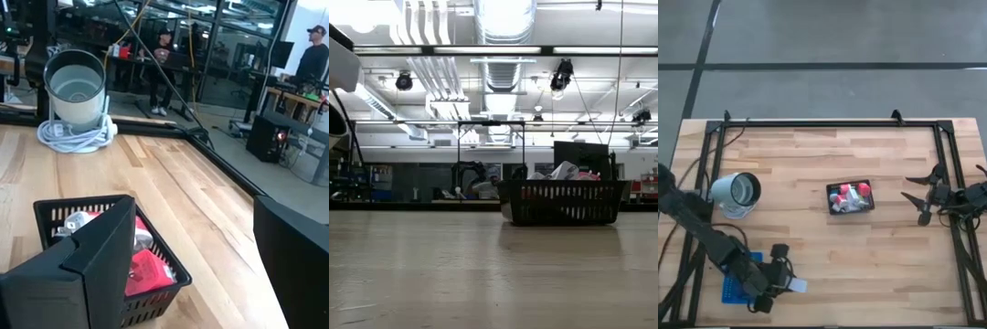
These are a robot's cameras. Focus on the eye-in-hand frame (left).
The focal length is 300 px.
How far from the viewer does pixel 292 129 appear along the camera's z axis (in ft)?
10.709

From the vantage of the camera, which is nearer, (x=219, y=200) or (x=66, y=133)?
(x=219, y=200)

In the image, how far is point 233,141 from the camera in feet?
12.695

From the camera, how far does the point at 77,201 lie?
0.348 m

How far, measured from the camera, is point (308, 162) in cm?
322.0

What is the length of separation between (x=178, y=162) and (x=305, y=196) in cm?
236.6

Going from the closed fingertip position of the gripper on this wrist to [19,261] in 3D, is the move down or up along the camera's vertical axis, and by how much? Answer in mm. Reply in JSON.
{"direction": "down", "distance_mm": 83}

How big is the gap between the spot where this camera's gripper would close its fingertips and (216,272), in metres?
0.275

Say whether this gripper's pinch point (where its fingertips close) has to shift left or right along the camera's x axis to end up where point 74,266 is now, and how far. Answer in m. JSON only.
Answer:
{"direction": "left", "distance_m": 0.032}

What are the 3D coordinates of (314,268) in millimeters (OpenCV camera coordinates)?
(34, 24, 67)

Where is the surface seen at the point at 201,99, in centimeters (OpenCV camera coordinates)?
(54.9, -96.1, 436.0)

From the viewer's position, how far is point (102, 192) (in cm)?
48.1

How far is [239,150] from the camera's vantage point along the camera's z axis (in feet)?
11.632

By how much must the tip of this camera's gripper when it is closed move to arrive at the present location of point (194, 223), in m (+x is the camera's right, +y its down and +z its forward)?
(0.032, 0.071, 0.340)

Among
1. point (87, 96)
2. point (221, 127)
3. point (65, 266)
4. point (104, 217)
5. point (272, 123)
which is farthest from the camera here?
point (221, 127)

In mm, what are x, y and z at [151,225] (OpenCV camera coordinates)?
(-14, 66, 326)

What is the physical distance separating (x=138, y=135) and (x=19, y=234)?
48.6cm

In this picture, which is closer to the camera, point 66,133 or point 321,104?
point 66,133

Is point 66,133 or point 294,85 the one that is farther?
point 294,85

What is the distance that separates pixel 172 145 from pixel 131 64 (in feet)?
11.348

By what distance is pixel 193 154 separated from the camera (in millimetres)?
743

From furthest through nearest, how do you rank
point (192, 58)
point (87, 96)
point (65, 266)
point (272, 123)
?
1. point (192, 58)
2. point (272, 123)
3. point (87, 96)
4. point (65, 266)

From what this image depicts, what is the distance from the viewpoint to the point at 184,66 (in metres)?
3.890

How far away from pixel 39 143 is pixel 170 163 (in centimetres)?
27.7

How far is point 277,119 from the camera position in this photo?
3351 mm

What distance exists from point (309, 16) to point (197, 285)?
420.7 centimetres

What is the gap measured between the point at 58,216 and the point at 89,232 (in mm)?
290
